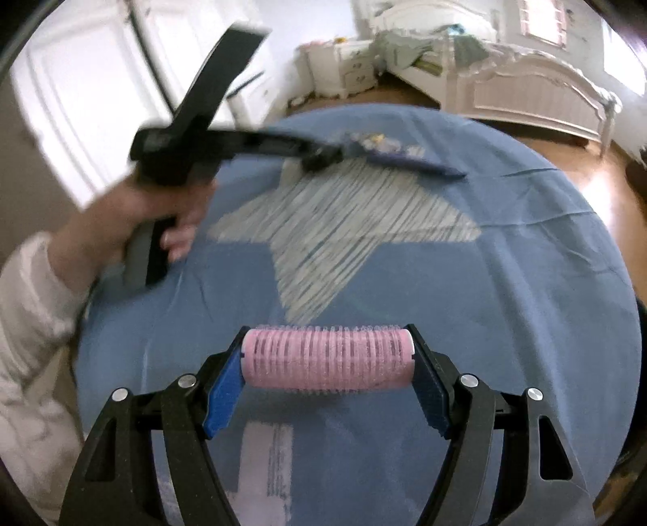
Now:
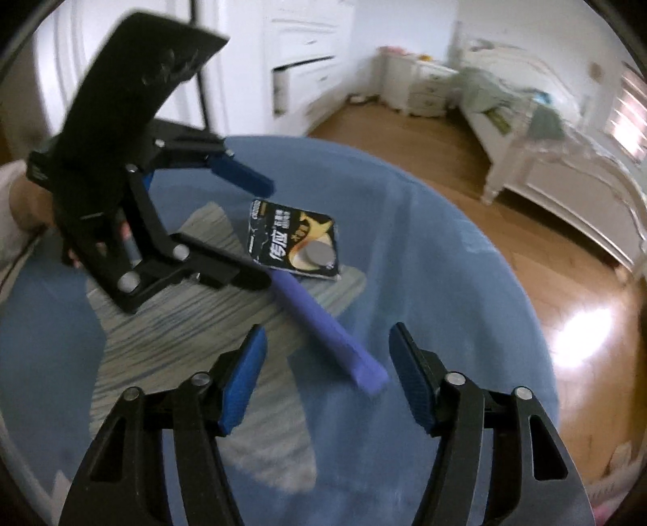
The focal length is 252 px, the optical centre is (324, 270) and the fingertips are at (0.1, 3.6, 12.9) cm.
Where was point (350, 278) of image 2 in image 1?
[414, 148]
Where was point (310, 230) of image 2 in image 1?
[376, 137]
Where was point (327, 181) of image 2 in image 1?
[360, 122]
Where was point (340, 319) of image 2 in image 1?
[424, 162]
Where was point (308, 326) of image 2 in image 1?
[412, 166]
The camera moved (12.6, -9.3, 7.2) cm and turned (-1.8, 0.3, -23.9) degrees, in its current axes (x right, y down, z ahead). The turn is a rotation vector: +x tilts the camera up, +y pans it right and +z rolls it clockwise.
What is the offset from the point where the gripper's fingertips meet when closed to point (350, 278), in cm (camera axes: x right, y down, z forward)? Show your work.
Same point in image 1: (414, 148)
Lens distortion: too large to triangulate
Depth by eye ≈ 15.9 cm
Right of the camera = (x − centre x) × depth / focal length = (350 − 324) × 15.9 / 252 = 1.6 cm
Down from the camera = (y − centre y) × depth / focal length = (278 − 270) × 15.9 / 252 = 0.5 cm
From the fingertips = (right, down, depth) − fingertips = (1.6, 0.5, 15.9) − (0.1, 3.6, 12.9) = (1.5, -3.1, 3.0) cm
Between the fingers? no
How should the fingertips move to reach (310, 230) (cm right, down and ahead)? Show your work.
Same point in image 1: (376, 137)
Lens distortion: too large to triangulate
Depth by eye ≈ 15.9 cm
Right of the camera = (x − centre x) × depth / focal length = (310 − 324) × 15.9 / 252 = -0.9 cm
Down from the camera = (y − centre y) × depth / focal length = (230 − 270) × 15.9 / 252 = -2.5 cm
From the fingertips = (right, down, depth) − fingertips = (-0.9, -2.5, 15.9) − (0.1, 3.6, 12.9) = (-1.0, -6.1, 3.0) cm
Between the fingers? no
